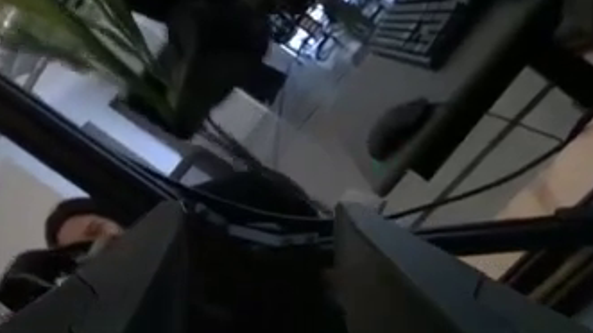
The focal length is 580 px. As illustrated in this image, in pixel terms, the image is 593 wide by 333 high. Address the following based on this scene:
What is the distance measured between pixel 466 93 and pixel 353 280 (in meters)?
0.740

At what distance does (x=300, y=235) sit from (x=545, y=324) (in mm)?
444

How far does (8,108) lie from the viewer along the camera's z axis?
1.462ft

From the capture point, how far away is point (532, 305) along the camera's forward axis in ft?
0.242

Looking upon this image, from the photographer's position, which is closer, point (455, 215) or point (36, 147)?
point (36, 147)

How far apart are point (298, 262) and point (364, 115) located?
588 mm

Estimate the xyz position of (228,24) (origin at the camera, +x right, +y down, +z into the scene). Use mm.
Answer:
(-43, -90, 362)

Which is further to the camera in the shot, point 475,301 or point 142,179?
point 142,179

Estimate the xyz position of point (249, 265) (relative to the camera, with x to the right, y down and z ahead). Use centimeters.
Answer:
(-4.0, 8.3, 49.6)

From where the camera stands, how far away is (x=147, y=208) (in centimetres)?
47.7

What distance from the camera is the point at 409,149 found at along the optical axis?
82.4 centimetres

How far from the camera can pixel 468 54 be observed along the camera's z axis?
2.761 feet

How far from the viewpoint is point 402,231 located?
96mm

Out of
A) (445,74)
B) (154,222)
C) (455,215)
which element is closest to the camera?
(154,222)

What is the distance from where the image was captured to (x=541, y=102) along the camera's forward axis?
2.419 feet

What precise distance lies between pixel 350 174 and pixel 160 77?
0.609 meters

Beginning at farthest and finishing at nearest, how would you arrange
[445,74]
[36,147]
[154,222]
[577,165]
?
1. [445,74]
2. [577,165]
3. [36,147]
4. [154,222]

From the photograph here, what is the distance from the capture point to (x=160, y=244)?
0.084 m

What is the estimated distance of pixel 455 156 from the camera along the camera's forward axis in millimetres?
831

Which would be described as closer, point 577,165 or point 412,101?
point 577,165

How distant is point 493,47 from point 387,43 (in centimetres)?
35.6

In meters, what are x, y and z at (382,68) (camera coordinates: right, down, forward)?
(0.160, -0.187, 1.142)

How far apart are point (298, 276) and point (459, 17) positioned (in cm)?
55.3
